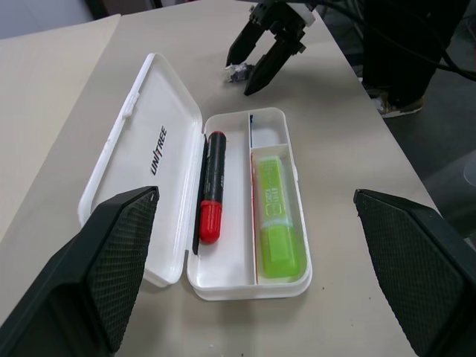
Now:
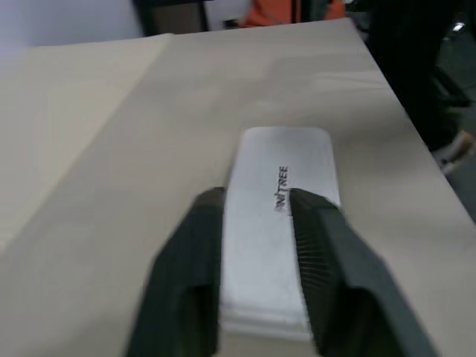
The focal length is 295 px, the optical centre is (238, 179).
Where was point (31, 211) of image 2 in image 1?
[21, 223]
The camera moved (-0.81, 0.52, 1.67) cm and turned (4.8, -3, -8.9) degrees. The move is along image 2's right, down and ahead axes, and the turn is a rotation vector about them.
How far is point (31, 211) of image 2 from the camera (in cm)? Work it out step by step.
Same point in image 1: (21, 223)
Lens distortion: small
With the camera's turn undone = (21, 223) rotated by (-4.8, 3, 8.9) degrees = (36, 214)
Disparity in x = 36 - 31 = 5 px, too small to triangulate
Estimated depth ~ 29.0 cm
